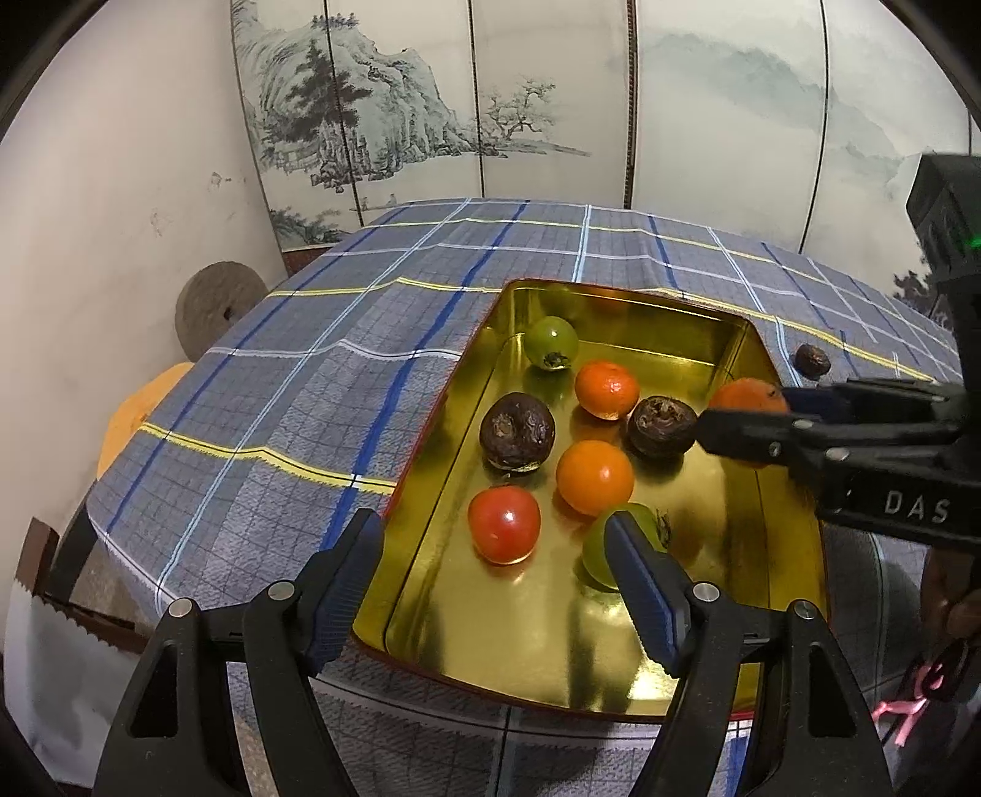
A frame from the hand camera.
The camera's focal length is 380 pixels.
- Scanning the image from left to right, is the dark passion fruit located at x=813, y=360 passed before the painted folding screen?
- No
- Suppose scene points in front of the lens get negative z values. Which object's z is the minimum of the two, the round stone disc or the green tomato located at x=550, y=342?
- The round stone disc
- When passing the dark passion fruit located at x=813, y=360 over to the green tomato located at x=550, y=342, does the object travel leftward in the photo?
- Yes
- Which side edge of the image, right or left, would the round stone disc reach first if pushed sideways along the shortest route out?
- Left
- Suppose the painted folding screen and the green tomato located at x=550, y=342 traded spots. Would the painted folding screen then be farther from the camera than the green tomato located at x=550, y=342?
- No
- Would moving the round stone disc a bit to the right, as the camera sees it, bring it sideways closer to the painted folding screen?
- Yes
